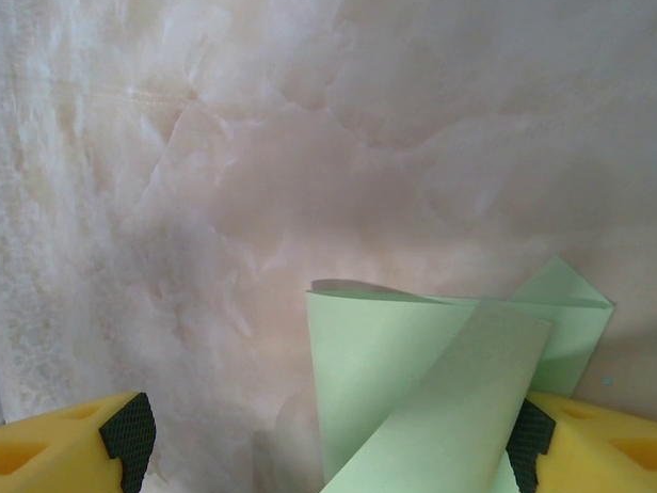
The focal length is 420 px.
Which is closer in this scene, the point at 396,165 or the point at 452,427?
the point at 452,427

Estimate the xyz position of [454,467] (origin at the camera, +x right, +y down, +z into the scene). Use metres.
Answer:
(0.026, 0.046, 0.086)

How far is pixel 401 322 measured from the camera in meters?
0.112

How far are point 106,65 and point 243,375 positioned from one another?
0.172m

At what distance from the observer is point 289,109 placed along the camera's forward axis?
0.428 feet

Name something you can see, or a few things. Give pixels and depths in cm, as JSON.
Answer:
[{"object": "curled paper", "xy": [413, 367], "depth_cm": 11.1}]

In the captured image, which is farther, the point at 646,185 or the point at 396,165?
the point at 396,165

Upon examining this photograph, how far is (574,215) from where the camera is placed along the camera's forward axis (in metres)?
0.082

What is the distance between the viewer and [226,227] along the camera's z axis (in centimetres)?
16.1

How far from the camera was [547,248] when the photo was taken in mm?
86

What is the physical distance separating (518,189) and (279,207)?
76 millimetres

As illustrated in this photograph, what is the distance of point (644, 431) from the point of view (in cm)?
7.0

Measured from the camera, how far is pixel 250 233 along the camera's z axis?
0.152 meters

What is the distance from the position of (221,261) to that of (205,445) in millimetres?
94

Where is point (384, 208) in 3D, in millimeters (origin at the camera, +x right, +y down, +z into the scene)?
(15, -10, 112)

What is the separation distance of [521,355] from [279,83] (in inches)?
4.04

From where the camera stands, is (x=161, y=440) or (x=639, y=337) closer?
(x=639, y=337)

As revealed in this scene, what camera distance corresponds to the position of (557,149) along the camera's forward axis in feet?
0.271
